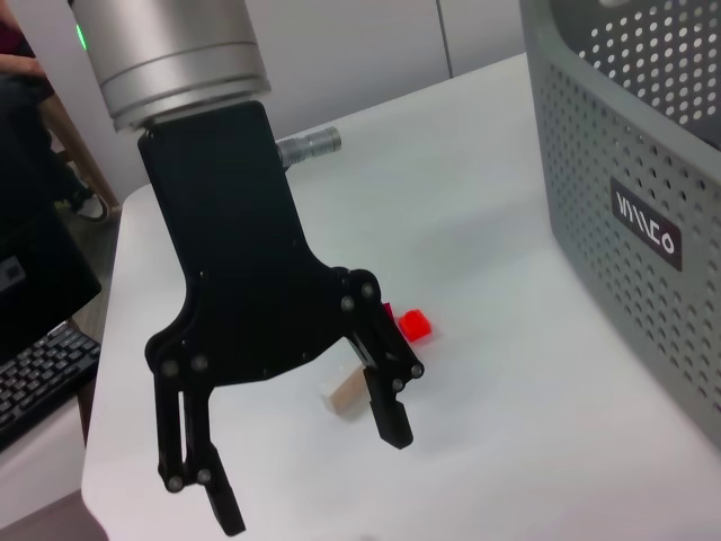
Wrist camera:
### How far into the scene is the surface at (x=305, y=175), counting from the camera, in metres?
Approx. 0.635 m

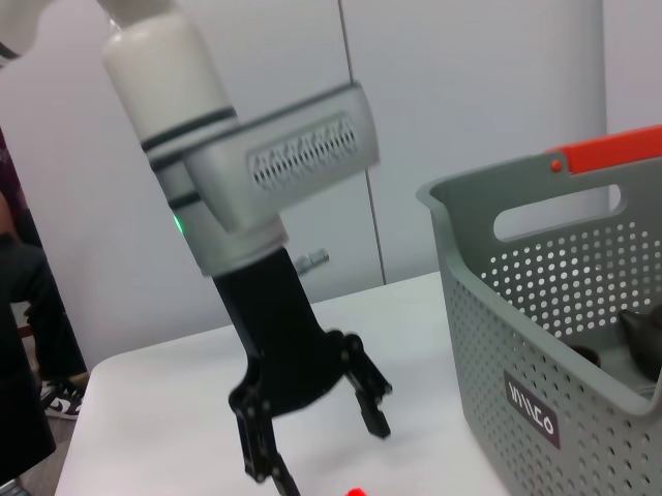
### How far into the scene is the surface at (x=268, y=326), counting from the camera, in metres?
Approx. 0.374 m

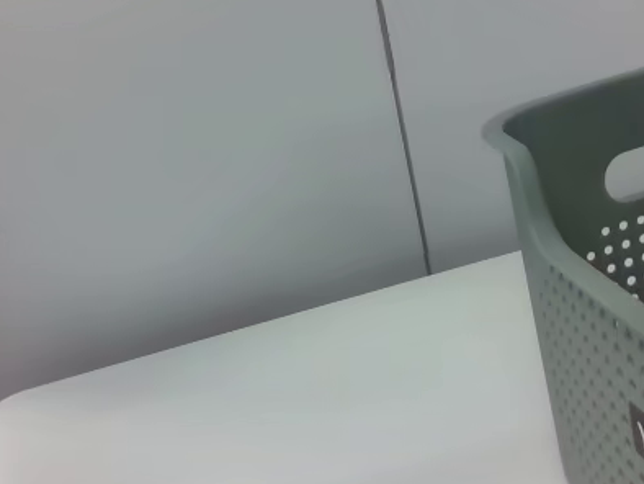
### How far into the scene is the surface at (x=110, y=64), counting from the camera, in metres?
Approx. 0.745 m

